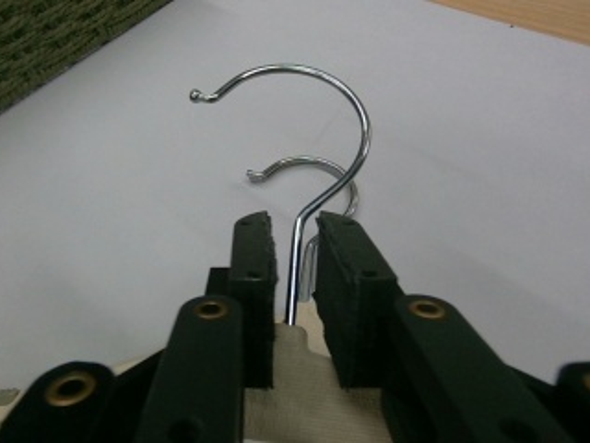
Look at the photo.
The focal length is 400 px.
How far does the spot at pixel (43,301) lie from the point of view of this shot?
approx. 170 millimeters
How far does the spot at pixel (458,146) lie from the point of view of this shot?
approx. 198 millimeters
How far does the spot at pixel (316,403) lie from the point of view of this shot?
approx. 83 millimeters
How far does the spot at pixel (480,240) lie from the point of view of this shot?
approx. 170 millimeters
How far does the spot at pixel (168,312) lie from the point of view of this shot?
approx. 163 millimeters
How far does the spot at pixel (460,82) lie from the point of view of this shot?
approx. 222 millimeters
